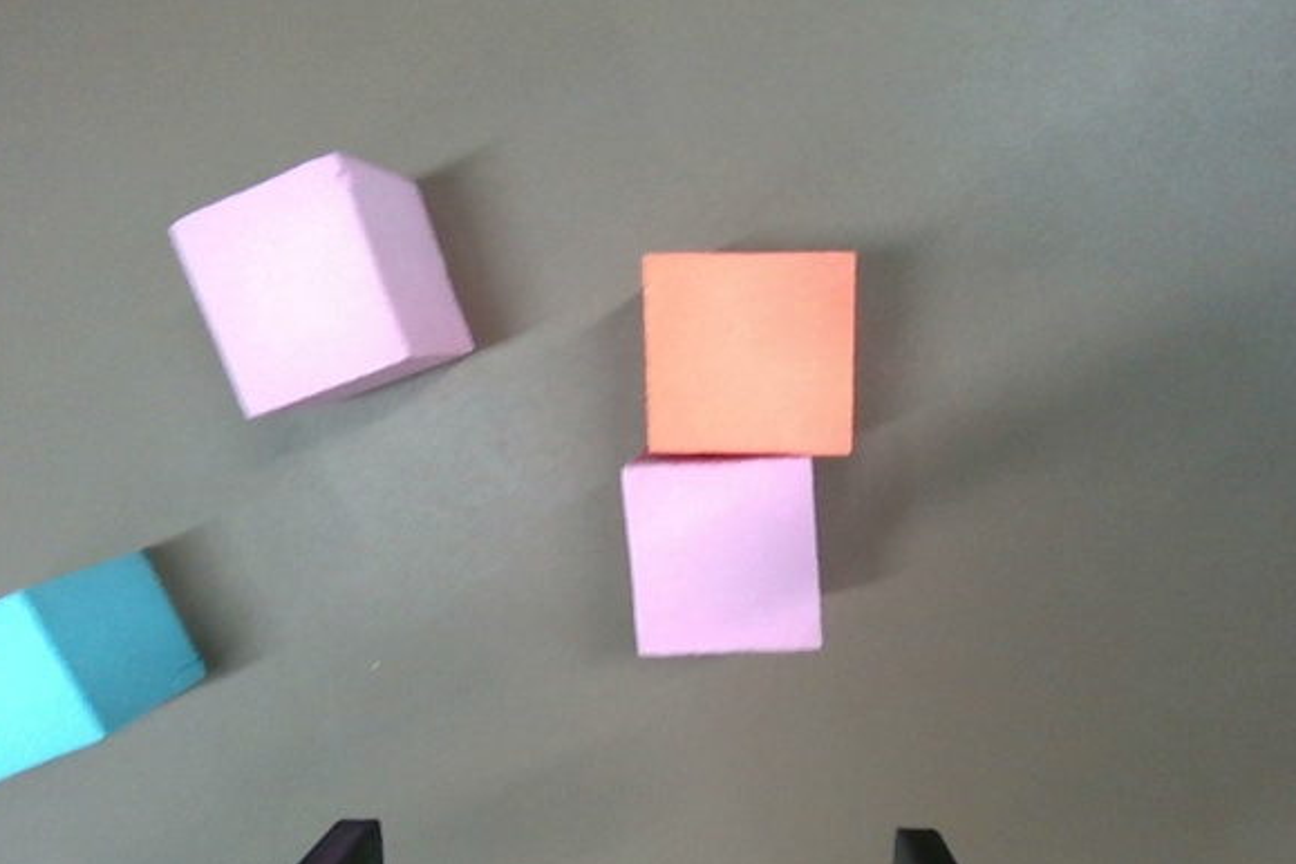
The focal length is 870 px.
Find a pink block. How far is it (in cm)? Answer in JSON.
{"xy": [316, 276], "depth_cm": 26.7}
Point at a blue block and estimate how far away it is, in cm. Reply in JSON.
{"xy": [83, 652], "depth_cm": 31.3}
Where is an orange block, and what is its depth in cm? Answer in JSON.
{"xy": [748, 327], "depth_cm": 26.0}
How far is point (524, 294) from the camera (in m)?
0.321
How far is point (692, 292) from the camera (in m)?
0.260
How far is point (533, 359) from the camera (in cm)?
32.6
